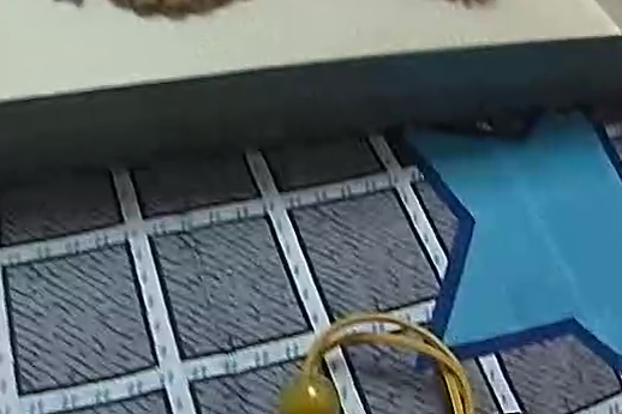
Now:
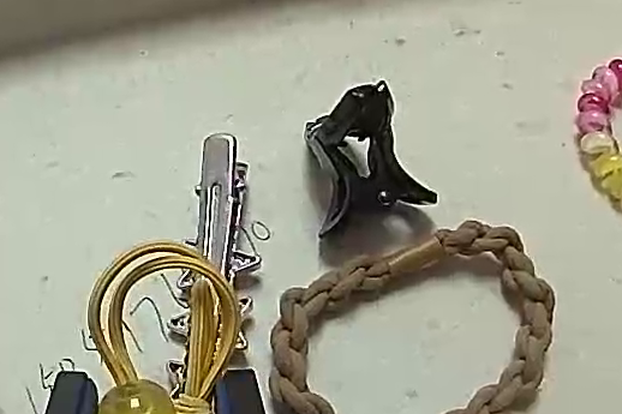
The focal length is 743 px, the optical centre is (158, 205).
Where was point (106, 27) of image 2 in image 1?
out of view
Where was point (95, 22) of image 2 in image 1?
out of view
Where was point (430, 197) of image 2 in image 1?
out of view
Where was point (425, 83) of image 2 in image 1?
out of view
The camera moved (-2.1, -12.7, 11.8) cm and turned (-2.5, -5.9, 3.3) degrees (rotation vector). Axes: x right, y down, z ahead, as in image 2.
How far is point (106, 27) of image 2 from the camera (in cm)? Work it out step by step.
Match in image 1: out of view, so can't triangulate
Depth ~ 20.7 cm
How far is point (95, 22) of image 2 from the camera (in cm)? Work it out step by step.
Match in image 1: out of view, so can't triangulate
Depth ~ 20.5 cm
